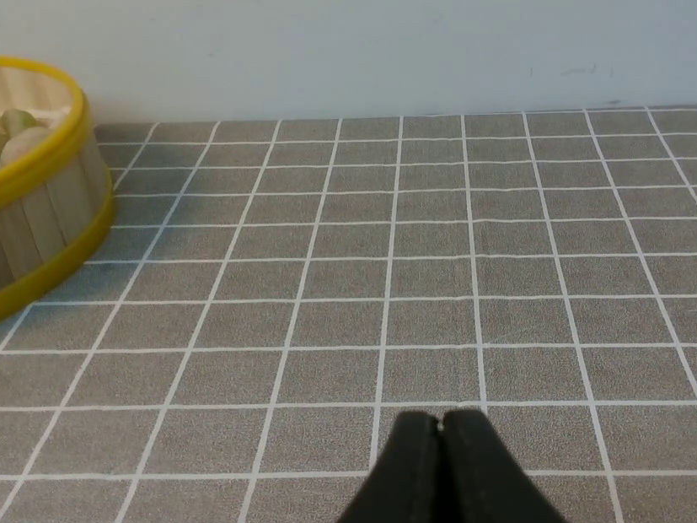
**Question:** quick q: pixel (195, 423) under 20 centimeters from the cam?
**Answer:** No

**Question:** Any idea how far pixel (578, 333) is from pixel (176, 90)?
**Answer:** 38.4 centimeters

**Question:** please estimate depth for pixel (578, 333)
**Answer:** 36.5 centimeters

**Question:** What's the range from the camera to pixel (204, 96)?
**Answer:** 61.0 centimeters

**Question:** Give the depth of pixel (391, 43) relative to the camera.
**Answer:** 57.1 centimeters

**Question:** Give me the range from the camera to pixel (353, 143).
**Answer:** 56.5 centimeters

